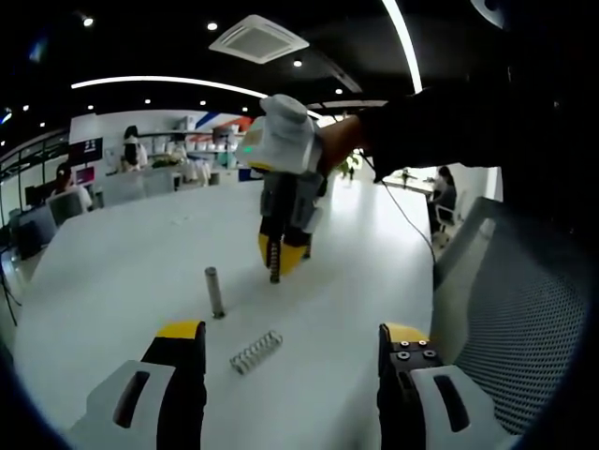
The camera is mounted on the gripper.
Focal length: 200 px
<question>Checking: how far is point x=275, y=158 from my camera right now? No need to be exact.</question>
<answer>17 cm.</answer>
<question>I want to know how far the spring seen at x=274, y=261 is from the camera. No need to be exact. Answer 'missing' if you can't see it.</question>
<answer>26 cm.</answer>
